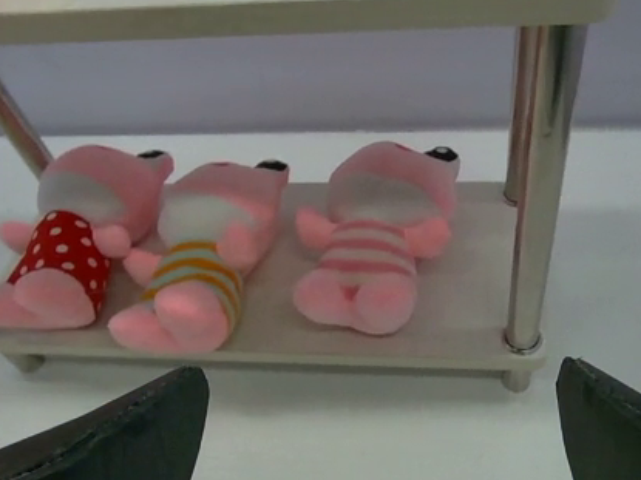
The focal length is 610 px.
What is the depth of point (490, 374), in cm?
53.1
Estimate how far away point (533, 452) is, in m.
0.485
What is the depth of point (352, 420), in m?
0.515
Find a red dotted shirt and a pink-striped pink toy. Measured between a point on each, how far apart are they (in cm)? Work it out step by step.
Red dotted shirt: pixel (64, 247), depth ≈ 48.0 cm
Pink-striped pink toy: pixel (393, 198), depth ≈ 47.0 cm
Gap across the image ≈ 26.3 cm
Depth gap = 48.0 - 47.0 = 1.0 cm
Straight-line distance = √(gap across the image² + depth gap²) = √(26.3² + 1.0²) = 26.3 cm
